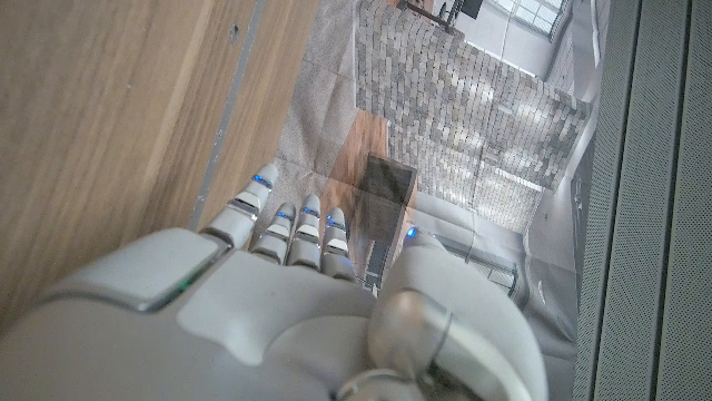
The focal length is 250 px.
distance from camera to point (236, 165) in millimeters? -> It's 312 mm away.
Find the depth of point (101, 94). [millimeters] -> About 118 mm.
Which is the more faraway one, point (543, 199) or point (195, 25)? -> Point (543, 199) is the more distant one.
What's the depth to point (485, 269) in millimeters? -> It's roughly 592 mm from the lens.
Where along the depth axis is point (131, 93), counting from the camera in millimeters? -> Looks like 134 mm.
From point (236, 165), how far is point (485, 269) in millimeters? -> I'd say 577 mm.
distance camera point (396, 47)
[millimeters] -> That's 619 mm.
